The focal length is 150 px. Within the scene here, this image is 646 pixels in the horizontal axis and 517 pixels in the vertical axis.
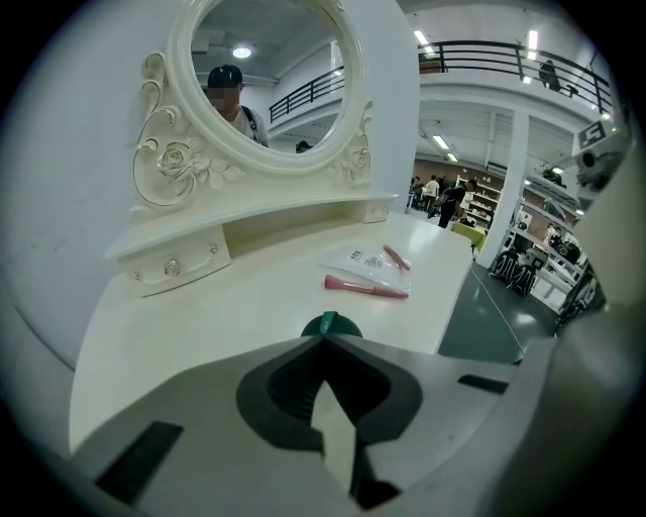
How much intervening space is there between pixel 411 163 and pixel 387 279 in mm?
979

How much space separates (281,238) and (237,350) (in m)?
0.259

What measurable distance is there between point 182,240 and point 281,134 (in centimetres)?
645.6

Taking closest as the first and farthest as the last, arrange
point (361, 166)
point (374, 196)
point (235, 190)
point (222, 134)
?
point (222, 134) < point (235, 190) < point (374, 196) < point (361, 166)

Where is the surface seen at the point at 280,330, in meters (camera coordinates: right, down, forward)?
(-0.044, 0.076, 0.152)

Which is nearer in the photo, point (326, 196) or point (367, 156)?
point (326, 196)

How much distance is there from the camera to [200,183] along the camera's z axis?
23.3 centimetres

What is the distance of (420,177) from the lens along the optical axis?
469.9 cm

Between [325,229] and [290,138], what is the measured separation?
20.403 ft

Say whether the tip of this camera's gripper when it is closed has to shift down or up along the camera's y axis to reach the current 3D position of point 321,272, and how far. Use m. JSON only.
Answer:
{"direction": "up", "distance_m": 0.034}

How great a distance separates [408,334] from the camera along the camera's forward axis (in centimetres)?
14.6

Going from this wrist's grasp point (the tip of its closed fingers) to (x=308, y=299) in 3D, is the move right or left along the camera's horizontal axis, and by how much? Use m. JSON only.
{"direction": "left", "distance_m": 0.025}

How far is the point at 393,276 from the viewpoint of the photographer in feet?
0.756

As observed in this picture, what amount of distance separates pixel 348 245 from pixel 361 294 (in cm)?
14.6

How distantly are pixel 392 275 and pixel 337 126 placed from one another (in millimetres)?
465

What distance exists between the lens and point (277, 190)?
0.347 m

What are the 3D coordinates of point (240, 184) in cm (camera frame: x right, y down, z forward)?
(-17.4, -16.4, 28.7)

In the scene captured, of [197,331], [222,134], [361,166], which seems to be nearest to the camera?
[197,331]

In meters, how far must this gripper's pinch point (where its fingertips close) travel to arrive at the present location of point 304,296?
0.091

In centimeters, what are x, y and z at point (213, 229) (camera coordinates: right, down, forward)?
(-16.1, -4.5, 19.7)

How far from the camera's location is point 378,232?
0.401 metres

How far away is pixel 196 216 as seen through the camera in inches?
9.32

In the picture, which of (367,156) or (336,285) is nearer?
(336,285)

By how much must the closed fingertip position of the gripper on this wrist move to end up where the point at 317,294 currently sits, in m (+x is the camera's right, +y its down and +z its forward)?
(-0.013, -0.007, 0.089)

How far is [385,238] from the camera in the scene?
1.212 ft

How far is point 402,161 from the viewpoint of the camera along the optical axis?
699 millimetres

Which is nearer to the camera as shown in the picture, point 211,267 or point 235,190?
point 211,267
